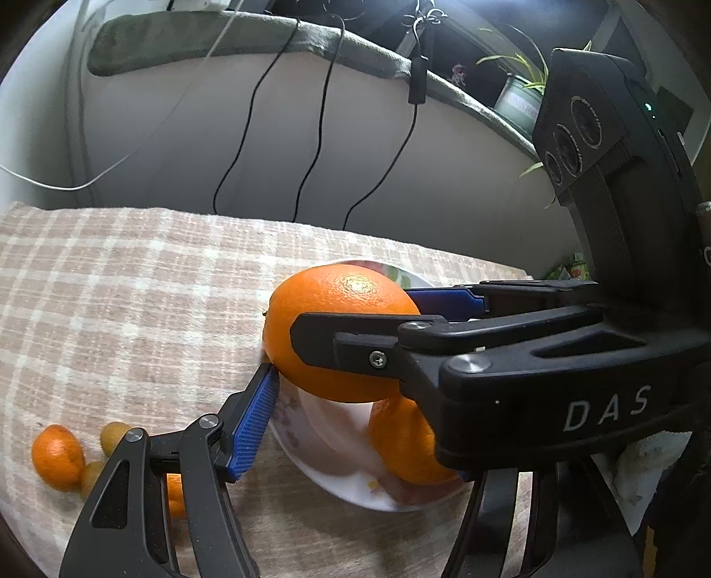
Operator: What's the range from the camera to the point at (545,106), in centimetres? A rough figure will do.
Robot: about 7 cm
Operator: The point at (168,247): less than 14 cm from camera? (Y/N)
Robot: N
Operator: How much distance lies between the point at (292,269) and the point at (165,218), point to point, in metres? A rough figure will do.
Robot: about 0.13 m
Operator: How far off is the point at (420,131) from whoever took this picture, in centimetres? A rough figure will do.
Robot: about 33 cm
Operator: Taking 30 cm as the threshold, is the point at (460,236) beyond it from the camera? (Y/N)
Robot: Y
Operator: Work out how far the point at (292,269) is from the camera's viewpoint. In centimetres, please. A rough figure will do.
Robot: about 23 cm
